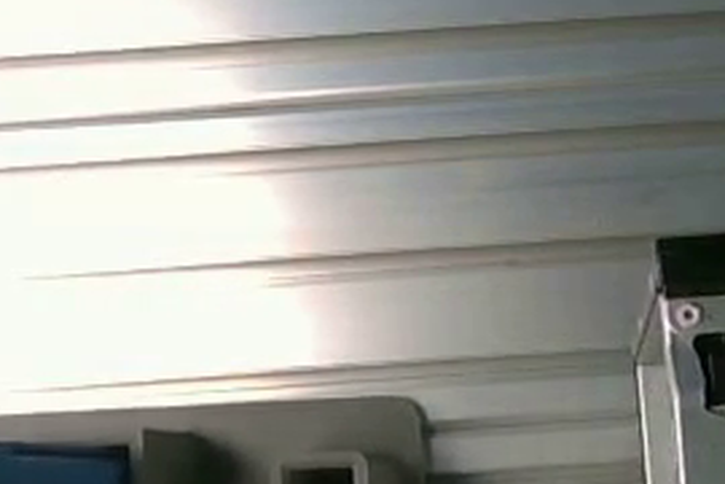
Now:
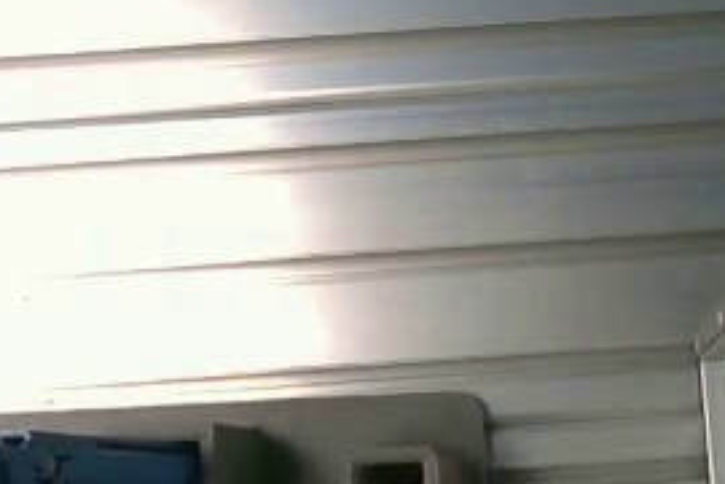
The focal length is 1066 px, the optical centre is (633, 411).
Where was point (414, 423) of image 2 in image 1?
[347, 428]
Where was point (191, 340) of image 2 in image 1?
[130, 344]
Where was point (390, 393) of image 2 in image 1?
[328, 398]
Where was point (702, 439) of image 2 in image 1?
[640, 443]
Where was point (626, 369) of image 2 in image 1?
[565, 373]
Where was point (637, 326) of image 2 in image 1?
[576, 330]
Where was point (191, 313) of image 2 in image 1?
[130, 317]
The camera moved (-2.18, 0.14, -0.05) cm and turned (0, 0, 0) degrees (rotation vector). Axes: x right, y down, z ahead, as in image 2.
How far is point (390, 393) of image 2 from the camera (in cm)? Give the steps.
Match in image 1: (328, 398)
Lens distortion: small
Corrected for the turn = (328, 398) rotated by (0, 0, 0) degrees = (328, 398)
Parallax in x = 328 - 390 = -62 px
Pixels from centre = 328 - 633 = -305 px
Depth = (focal length * move right - pixels from centre * move ahead) / parallax = (1066 * (-2.18) - (-305) * (-0.05)) / (-62) = (-2323.88 - 15.25) / (-62) = -2339.13 / (-62) = 37.7 cm
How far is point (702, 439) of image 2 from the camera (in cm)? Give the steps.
Match in image 1: (640, 443)
Lens distortion: small
Corrected for the turn = (640, 443) rotated by (0, 0, 0) degrees = (640, 443)
Parallax in x = 640 - 702 = -62 px
Pixels from centre = 640 - 633 = 7 px
Depth = (focal length * move right - pixels from centre * move ahead) / parallax = (1066 * (-2.18) - 7 * (-0.05)) / (-62) = (-2323.88 - (-0.35)) / (-62) = -2323.53 / (-62) = 37.5 cm
